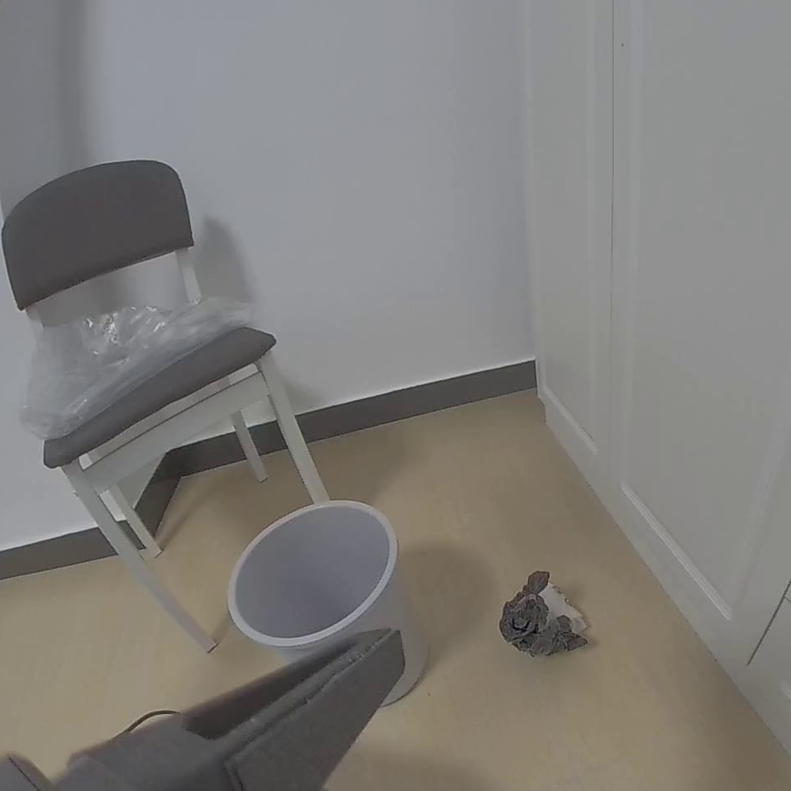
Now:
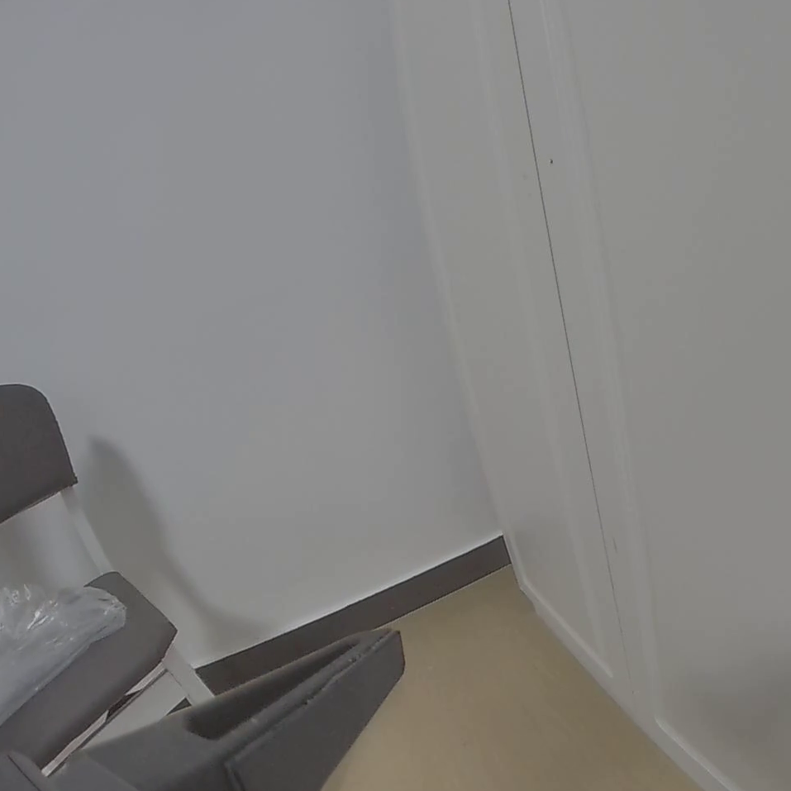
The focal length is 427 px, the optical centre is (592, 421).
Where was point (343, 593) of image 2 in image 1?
[394, 380]
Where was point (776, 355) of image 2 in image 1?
[720, 162]
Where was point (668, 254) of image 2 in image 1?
[678, 108]
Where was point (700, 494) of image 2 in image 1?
[675, 258]
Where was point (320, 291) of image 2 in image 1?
[427, 124]
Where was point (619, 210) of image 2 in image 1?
[658, 82]
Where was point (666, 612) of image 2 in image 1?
[645, 364]
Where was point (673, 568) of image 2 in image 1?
[653, 322]
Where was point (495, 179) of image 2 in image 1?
[588, 55]
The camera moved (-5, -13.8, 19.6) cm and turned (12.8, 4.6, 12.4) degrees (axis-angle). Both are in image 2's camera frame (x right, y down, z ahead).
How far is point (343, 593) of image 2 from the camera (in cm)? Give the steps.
Match in image 1: (394, 380)
Lens distortion: too large to triangulate
Depth ≈ 85.4 cm
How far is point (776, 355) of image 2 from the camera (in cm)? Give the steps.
Match in image 1: (720, 162)
Lens distortion: too large to triangulate
Depth ≈ 20.3 cm
